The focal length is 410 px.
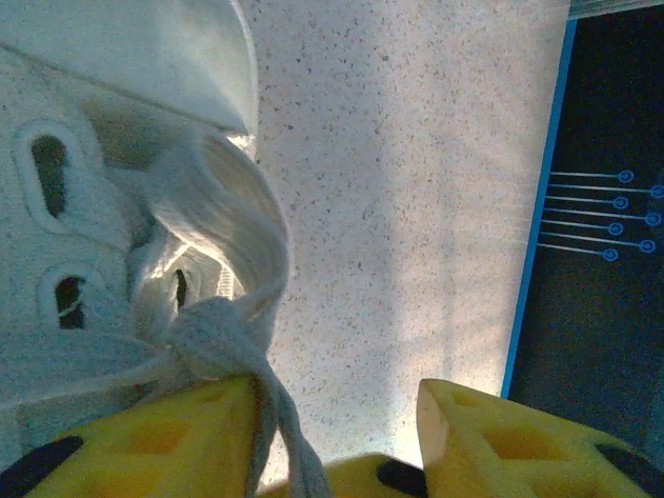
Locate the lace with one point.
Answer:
(290,441)

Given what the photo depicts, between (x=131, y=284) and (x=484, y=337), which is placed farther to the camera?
(x=484, y=337)

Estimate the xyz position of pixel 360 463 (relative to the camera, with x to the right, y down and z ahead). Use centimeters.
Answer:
(0.6, 4.8, 9.2)

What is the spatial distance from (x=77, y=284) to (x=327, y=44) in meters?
0.178

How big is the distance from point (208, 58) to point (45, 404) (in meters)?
0.088

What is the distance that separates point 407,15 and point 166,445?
27.6cm

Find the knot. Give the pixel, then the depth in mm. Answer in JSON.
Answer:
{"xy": [210, 339], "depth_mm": 84}

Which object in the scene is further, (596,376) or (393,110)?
(596,376)

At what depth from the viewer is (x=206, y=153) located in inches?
3.83

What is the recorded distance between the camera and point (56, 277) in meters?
0.082

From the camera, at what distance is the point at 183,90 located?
104 mm

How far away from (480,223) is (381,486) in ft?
1.195

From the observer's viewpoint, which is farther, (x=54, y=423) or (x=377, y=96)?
(x=377, y=96)

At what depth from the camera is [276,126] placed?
7.65 inches

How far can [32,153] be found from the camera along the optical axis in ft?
0.274

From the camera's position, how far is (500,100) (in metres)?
0.406

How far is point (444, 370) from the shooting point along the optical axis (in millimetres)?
406

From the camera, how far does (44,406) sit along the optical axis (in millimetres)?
79

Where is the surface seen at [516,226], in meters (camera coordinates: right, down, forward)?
(0.230, -0.028, 0.510)
